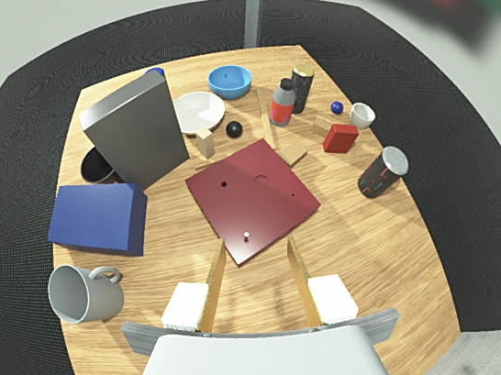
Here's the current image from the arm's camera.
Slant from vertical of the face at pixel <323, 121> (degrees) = 89
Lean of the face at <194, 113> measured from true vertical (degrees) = 90
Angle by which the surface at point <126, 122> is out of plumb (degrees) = 0
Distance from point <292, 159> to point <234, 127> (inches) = 6
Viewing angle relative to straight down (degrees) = 26
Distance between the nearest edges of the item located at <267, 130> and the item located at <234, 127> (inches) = 2
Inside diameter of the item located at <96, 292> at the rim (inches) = 4
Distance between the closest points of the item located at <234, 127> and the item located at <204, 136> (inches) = 2
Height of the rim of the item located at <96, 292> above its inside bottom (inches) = 4
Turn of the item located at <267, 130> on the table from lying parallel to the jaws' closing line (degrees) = 86
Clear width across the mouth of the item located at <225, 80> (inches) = 4
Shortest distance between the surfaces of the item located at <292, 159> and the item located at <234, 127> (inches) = 4
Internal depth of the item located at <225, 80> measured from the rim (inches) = 2
